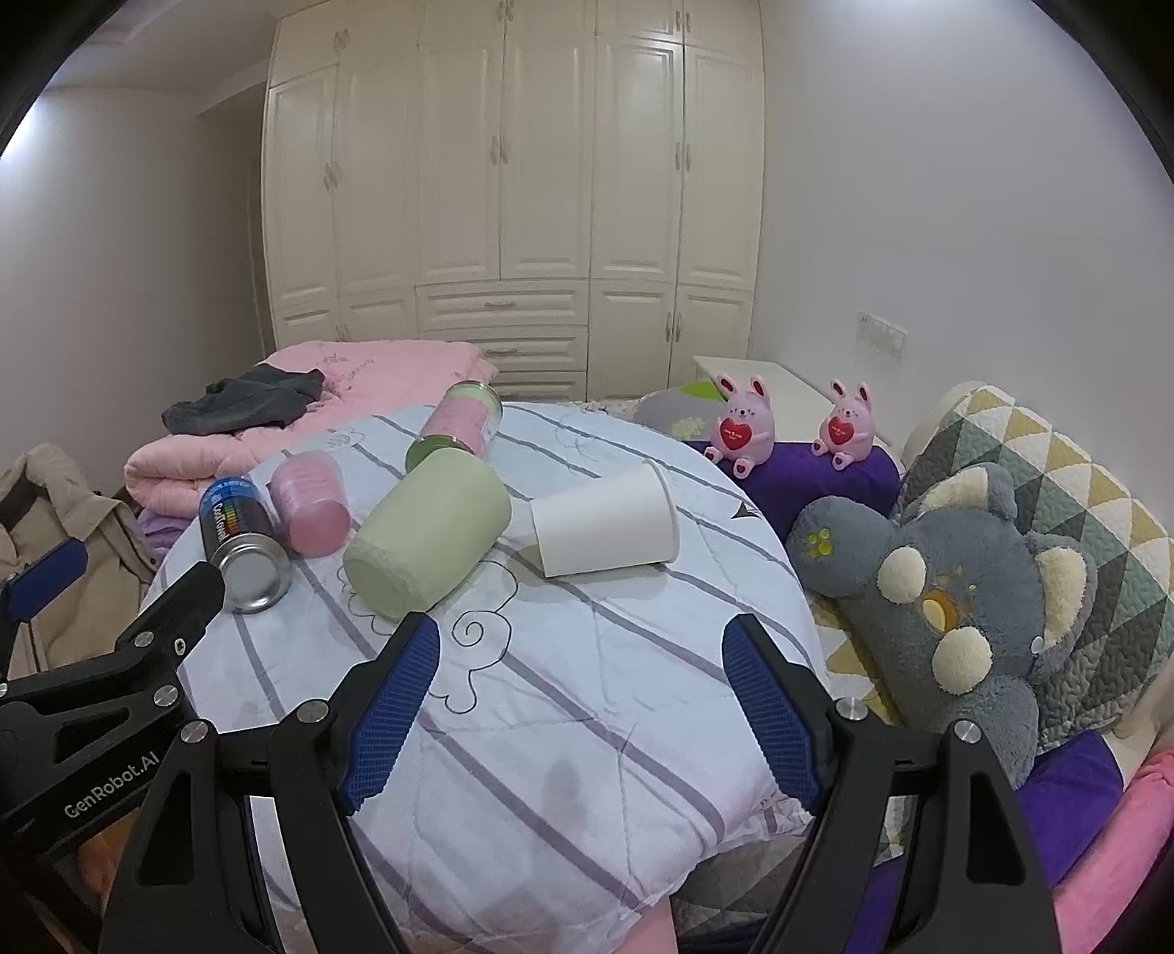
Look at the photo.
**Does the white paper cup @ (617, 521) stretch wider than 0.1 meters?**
Nope

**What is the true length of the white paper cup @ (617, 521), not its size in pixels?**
0.086 meters

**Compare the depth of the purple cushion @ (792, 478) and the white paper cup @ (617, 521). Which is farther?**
The purple cushion

